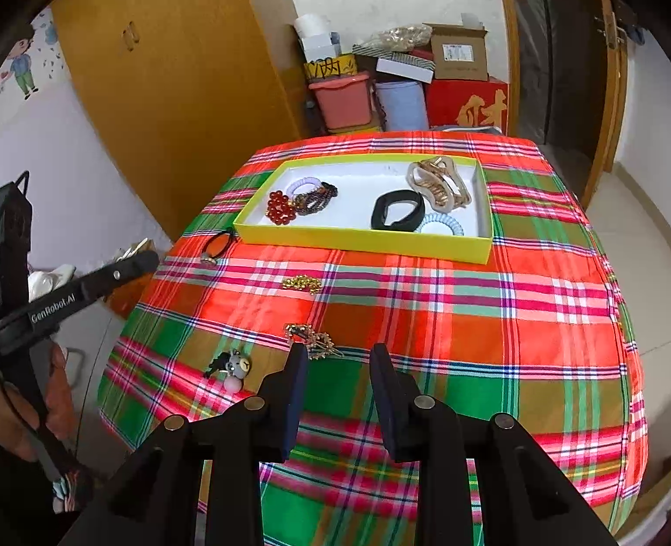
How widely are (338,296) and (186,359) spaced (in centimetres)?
16.7

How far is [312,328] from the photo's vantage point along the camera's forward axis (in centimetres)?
22.7

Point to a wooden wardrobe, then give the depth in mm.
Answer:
(173, 92), 601 mm

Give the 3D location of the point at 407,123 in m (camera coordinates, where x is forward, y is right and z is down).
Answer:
(0.950, 0.289, -0.610)

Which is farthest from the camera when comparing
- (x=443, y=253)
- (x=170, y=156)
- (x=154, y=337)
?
(x=170, y=156)

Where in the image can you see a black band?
(397, 211)

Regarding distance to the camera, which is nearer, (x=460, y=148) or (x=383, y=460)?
(x=383, y=460)

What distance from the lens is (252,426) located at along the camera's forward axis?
6.7 centimetres

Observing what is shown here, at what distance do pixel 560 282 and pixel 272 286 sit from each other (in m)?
0.288

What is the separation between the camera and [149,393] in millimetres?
214

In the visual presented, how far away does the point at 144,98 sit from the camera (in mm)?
595

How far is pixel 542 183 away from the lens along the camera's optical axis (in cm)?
28.0

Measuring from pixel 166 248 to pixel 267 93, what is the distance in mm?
929

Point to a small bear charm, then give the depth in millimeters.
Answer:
[234,367], 199 millimeters

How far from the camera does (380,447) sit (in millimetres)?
151

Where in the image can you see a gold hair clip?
(310,336)

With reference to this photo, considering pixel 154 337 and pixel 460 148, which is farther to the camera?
pixel 460 148

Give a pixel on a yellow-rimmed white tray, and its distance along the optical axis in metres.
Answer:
[360, 242], 0.259 metres

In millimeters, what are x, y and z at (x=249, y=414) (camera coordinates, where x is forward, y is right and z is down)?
(70, -26, 43)

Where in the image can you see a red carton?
[469, 107]

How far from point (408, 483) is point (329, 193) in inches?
12.40

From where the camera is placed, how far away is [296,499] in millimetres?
135

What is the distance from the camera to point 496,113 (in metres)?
0.894
